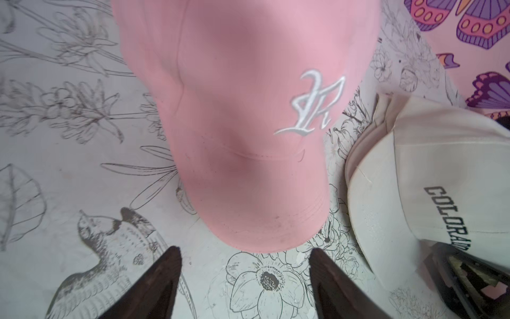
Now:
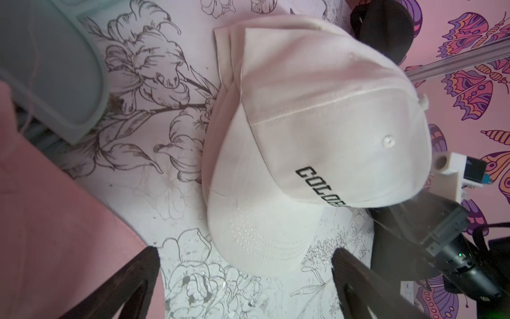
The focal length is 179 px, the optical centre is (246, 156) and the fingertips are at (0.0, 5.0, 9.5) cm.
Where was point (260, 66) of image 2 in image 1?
[415, 115]
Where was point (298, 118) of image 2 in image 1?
[442, 147]
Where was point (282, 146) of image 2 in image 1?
[419, 166]
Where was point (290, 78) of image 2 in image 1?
[441, 125]
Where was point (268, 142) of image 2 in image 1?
[406, 161]
